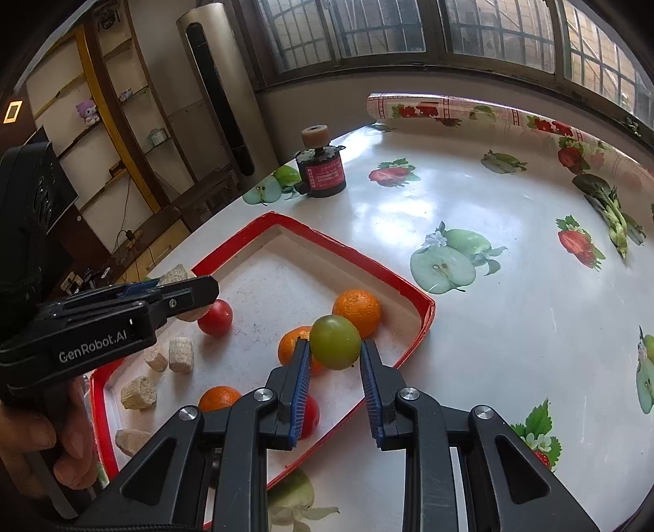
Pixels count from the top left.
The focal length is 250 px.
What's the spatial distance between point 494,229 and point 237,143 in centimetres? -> 184.7
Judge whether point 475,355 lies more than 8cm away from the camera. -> yes
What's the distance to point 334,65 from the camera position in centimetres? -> 114.6
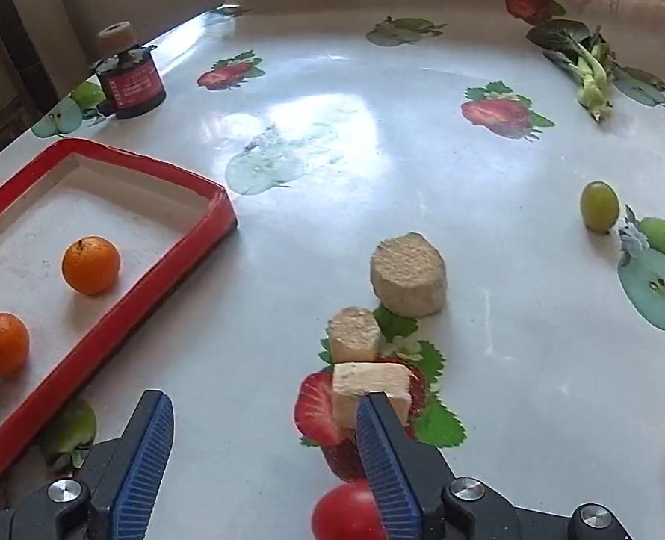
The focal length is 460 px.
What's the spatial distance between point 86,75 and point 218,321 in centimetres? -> 203.9
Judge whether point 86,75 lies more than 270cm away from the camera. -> no
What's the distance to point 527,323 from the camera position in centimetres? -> 21.2
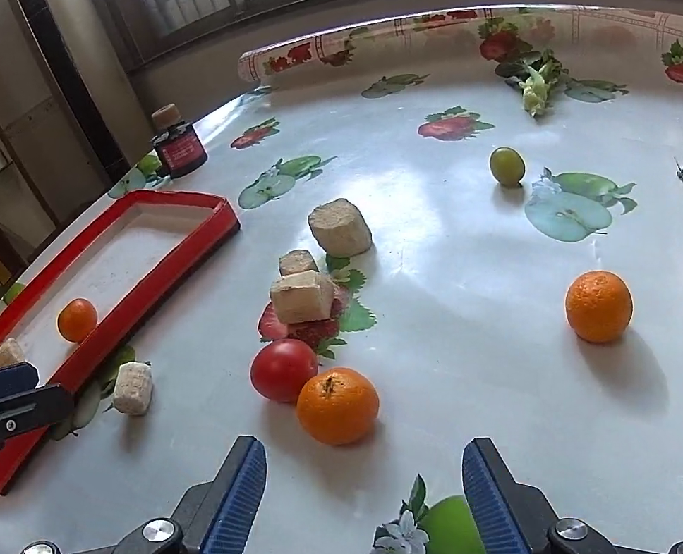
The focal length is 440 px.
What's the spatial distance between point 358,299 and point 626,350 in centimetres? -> 15.2
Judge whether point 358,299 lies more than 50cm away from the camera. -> no
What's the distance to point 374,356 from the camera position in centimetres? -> 22.1
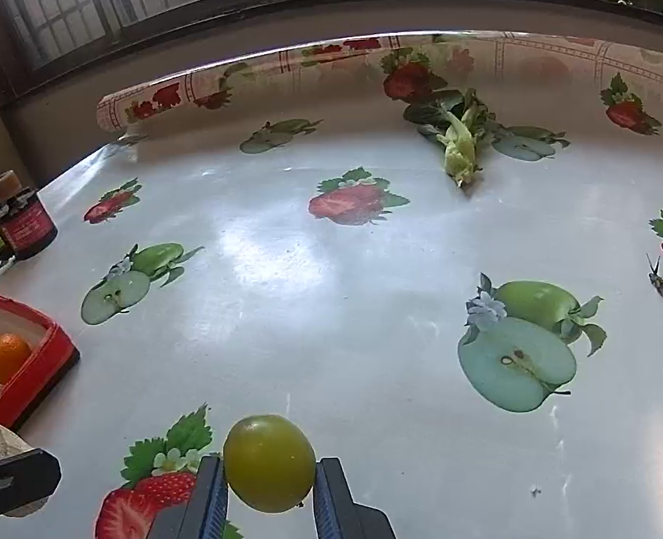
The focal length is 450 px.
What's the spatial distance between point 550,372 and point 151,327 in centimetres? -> 22.9
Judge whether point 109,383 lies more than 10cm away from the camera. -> yes
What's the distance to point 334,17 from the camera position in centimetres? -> 115.7
